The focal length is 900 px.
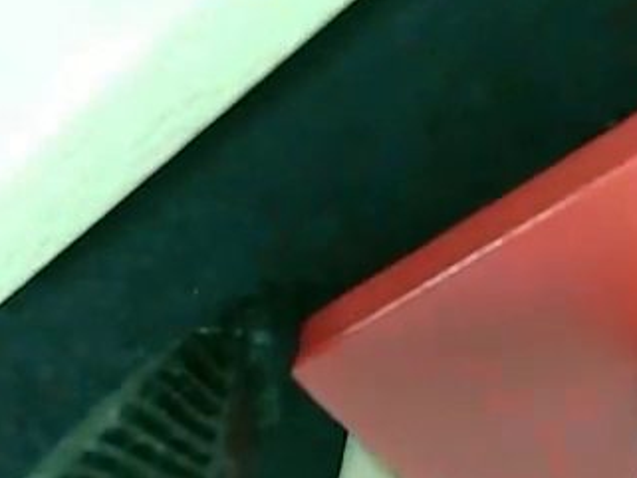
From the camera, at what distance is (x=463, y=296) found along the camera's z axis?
10.8 cm

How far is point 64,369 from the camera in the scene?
0.438 feet

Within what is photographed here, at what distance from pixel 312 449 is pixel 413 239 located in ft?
0.131

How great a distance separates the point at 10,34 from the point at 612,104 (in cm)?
6.9

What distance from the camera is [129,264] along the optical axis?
0.401 ft

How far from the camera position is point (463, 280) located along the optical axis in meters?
0.106

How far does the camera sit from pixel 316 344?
0.378 ft

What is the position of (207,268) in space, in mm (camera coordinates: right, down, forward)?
(-15, 4, 121)

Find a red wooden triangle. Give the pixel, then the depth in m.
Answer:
(556,358), 0.112 m

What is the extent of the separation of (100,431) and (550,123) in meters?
0.061

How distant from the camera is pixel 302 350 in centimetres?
11.8

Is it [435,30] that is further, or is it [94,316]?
[94,316]

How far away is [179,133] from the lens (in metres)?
0.106

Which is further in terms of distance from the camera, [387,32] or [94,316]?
[94,316]

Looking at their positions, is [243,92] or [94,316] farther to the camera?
[94,316]

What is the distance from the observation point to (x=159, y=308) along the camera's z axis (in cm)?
12.6

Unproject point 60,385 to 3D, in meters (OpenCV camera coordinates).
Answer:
(-0.037, 0.021, 0.135)
